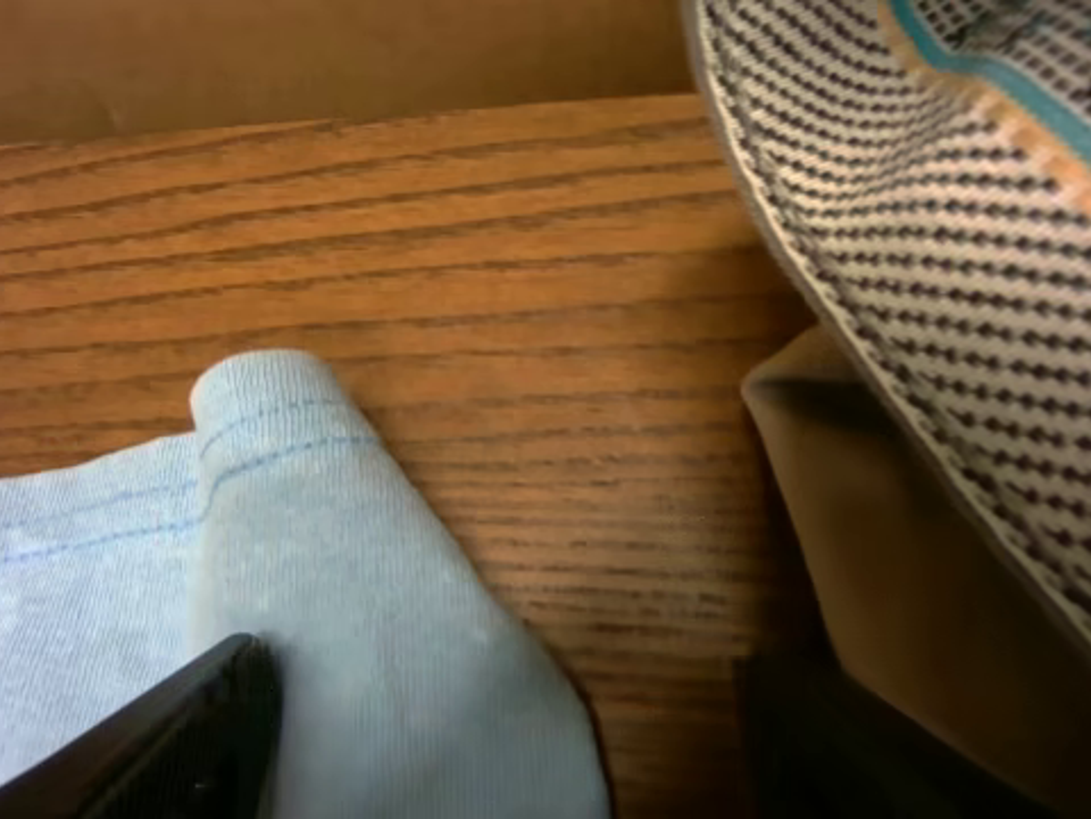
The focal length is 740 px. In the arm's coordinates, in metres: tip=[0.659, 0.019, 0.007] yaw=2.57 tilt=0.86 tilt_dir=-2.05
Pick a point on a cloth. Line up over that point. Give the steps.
Cloth: at (1, 601)
Spot straight below the gripper: (508, 679)
Gap right in the picture ≈ -0.085 m
Gap up in the picture ≈ 0.012 m
Picture right, in the arm's axes = (cos(yaw), sin(yaw)) = (cos(2.57), sin(2.57)) = (-0.841, 0.541)
Picture up, in the arm's axes = (-sin(yaw), cos(yaw)) = (-0.541, -0.841)
Move = gap right * picture right + gap up * picture up = -0.085 * (-0.841, 0.541) + 0.012 * (-0.541, -0.841) = (0.065, -0.056) m
Goal = tip + move = (0.659, 0.019) + (0.065, -0.056) = (0.724, -0.037) m
Length of the move = sqrt(0.065^2 + (-0.056)^2) = 0.086 m
Lined up before moving (within 0.02 m)? 0.086 >= 0.02, so no
